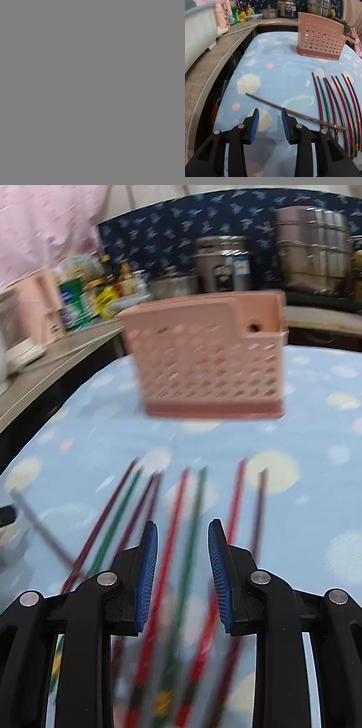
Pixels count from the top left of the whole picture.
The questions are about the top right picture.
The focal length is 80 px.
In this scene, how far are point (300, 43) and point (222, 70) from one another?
44.0 cm

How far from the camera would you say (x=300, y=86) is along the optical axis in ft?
0.62

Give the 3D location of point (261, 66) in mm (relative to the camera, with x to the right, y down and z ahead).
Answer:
(-35, -63, 232)

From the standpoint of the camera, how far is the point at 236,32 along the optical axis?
0.30 meters

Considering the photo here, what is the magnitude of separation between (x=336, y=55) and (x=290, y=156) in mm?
345

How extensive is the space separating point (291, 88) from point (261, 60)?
13.3 centimetres

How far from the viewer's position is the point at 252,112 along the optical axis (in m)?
0.16

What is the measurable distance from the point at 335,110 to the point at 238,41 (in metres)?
0.34

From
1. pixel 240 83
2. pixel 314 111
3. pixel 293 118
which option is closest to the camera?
pixel 293 118

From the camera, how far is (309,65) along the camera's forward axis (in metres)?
0.23

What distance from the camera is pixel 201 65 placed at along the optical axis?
0.16 meters

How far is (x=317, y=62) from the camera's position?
236 millimetres

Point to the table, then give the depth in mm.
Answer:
[280, 76], 207 mm

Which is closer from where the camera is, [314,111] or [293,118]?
[293,118]

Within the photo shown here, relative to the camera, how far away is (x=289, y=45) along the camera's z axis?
0.30 meters

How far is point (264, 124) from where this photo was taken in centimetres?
14.3

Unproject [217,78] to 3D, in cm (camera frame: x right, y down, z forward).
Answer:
(-36.1, -6.6, 44.7)

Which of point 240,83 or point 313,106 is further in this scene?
point 240,83
